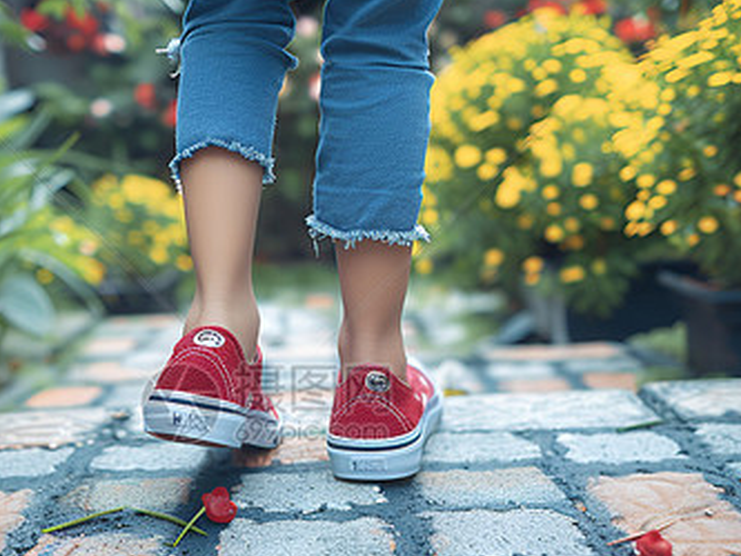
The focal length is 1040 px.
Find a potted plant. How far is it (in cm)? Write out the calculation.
Location: (539, 161)
Endpoints: (544, 10), (550, 334)
Apparent span = √((550 - 544)² + (334 - 10)²) = 324 px
True span ≈ 44.9 cm
Distance from the camera = focal length × true span / apparent span = 1040 × 44.9 / 324 = 144.1 cm
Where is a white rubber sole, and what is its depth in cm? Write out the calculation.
Location: (208, 421)
Endpoints: (143, 410), (281, 434)
Apparent span = √((281 - 143)² + (434 - 410)²) = 140 px
True span ≈ 9.6 cm
Distance from the camera = focal length × true span / apparent span = 1040 × 9.6 / 140 = 71.3 cm
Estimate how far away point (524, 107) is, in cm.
145.1
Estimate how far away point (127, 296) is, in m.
1.848
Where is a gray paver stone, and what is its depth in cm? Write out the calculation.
Location: (544, 412)
Endpoints: (443, 414), (650, 410)
Apparent span = √((650 - 443)² + (414 - 410)²) = 207 px
True span ≈ 18.5 cm
Distance from the camera = focal length × true span / apparent span = 1040 × 18.5 / 207 = 92.9 cm
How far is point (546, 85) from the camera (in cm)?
141.6
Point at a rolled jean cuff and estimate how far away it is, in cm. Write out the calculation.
Location: (366, 234)
Endpoints: (310, 230), (428, 239)
Apparent span = √((428 - 310)² + (239 - 230)²) = 118 px
True span ≈ 8.5 cm
Distance from the camera = focal length × true span / apparent span = 1040 × 8.5 / 118 = 74.9 cm
